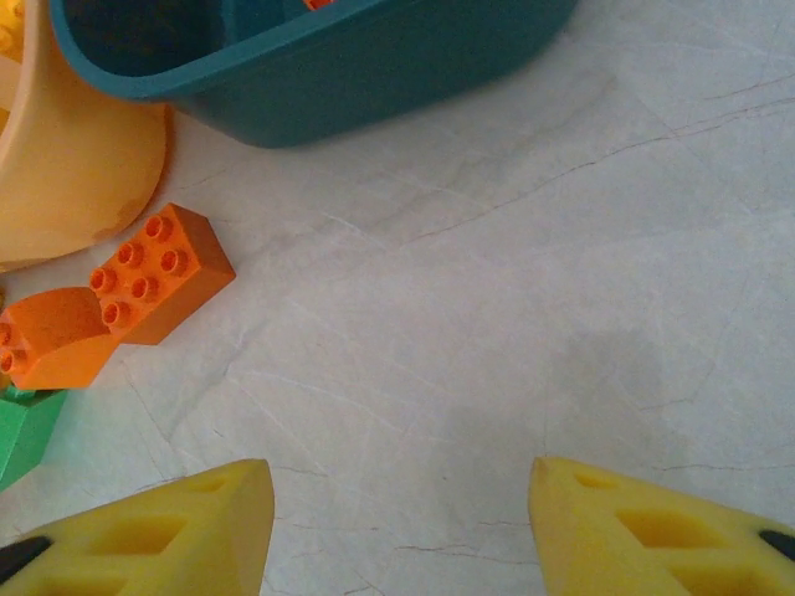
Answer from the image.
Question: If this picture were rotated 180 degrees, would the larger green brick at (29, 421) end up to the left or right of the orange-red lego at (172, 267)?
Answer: Right

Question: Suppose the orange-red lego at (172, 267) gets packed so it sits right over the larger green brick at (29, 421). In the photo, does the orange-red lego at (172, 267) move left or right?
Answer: Left

